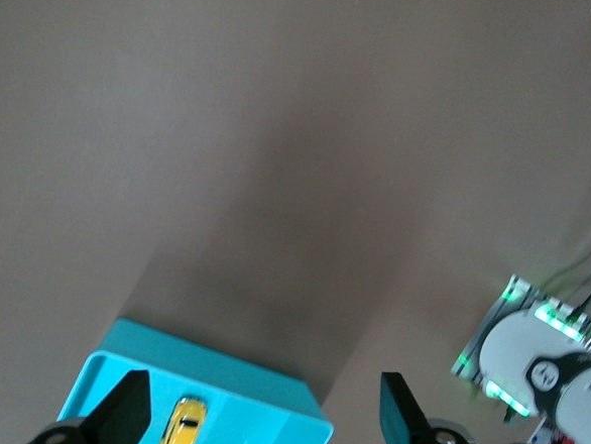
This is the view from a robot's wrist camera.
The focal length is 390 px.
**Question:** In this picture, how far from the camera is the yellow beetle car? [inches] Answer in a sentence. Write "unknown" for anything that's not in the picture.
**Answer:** The yellow beetle car sits 20.9 inches from the camera.

